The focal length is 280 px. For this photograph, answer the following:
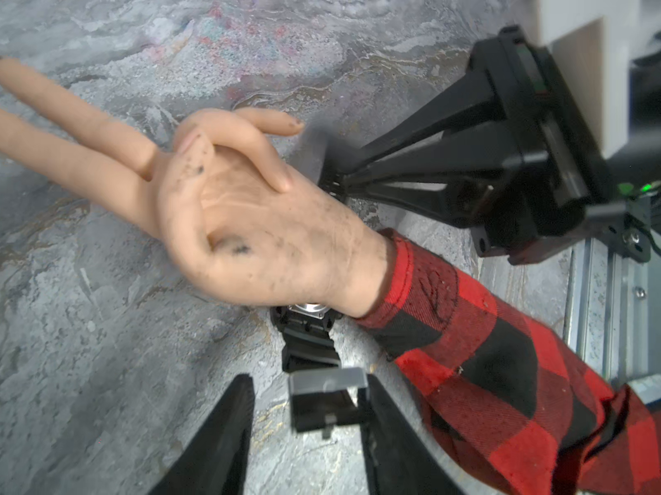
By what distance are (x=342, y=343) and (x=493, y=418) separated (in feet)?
0.283

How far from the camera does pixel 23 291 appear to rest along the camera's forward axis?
0.130 meters

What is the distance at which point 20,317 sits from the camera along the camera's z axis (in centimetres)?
12.8

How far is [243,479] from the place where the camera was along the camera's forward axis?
0.087 meters

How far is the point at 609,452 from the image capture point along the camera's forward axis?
18.9cm

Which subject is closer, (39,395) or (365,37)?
(39,395)

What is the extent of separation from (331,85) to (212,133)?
15.8cm

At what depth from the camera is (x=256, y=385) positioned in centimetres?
16.3

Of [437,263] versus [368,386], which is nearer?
[368,386]

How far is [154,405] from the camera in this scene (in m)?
0.143

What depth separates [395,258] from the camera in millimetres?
152

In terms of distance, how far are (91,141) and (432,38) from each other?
12.43 inches

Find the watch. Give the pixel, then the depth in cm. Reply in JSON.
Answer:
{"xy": [307, 325], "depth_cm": 13.9}

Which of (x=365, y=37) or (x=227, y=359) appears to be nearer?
(x=227, y=359)

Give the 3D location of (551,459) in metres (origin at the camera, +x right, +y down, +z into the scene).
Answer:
(0.110, 0.100, 0.155)

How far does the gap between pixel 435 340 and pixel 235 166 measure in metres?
0.133

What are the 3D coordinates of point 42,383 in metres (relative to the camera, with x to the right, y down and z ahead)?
(-0.143, 0.064, 0.127)

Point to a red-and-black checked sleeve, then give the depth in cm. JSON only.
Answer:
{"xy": [495, 342], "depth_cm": 16.3}

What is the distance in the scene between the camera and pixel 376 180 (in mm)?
160
